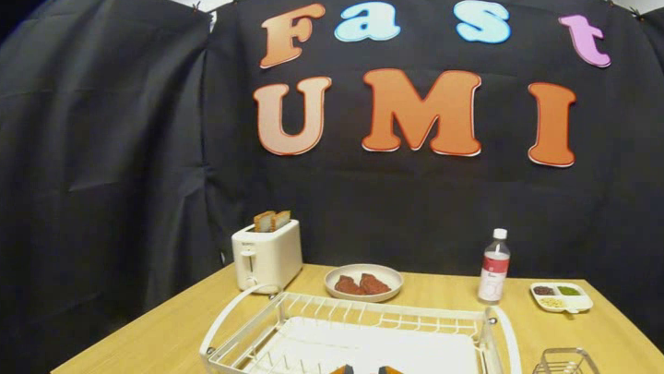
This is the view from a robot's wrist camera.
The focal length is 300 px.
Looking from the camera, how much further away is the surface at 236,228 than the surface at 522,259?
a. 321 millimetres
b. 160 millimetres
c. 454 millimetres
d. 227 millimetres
a. 321 millimetres
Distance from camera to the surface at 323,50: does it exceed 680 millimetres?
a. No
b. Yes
b. Yes
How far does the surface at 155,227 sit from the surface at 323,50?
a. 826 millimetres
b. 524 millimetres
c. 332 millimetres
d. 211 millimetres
a. 826 millimetres
